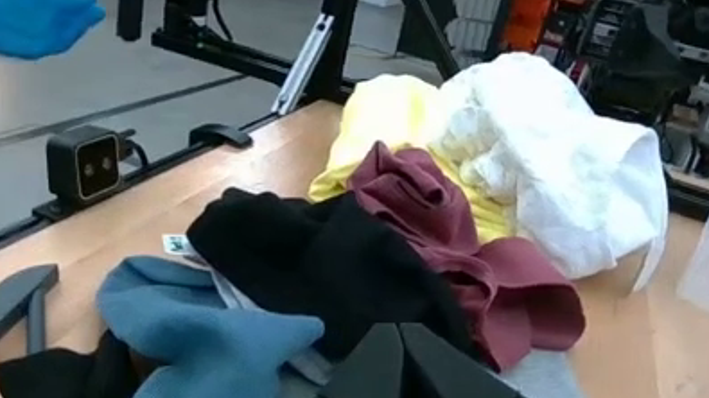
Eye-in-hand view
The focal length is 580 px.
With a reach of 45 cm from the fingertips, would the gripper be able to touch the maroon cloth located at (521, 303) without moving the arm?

Yes

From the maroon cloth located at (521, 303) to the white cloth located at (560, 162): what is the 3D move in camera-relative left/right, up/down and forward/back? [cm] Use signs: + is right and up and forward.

6, 10, 9

